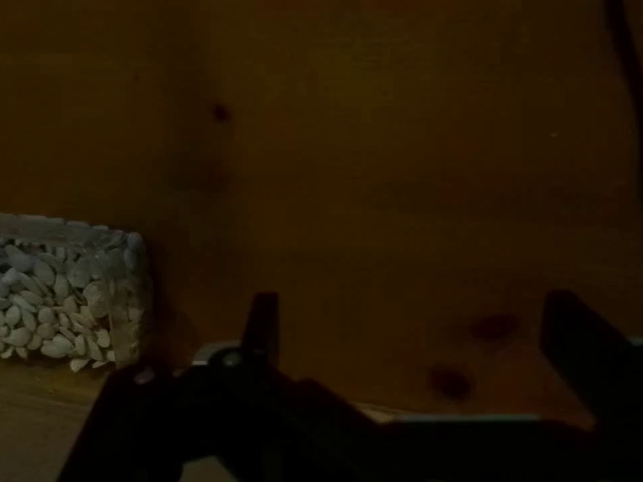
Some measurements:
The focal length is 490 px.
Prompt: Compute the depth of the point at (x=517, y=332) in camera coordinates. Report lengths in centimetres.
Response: Around 31.6 centimetres

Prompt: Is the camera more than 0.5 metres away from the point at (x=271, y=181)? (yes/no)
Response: No

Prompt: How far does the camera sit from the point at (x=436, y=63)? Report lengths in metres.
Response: Around 0.270 metres

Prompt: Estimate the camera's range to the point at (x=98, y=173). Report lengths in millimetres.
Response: Around 352 millimetres

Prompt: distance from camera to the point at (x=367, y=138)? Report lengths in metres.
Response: Around 0.295 metres

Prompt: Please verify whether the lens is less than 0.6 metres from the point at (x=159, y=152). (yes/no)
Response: Yes

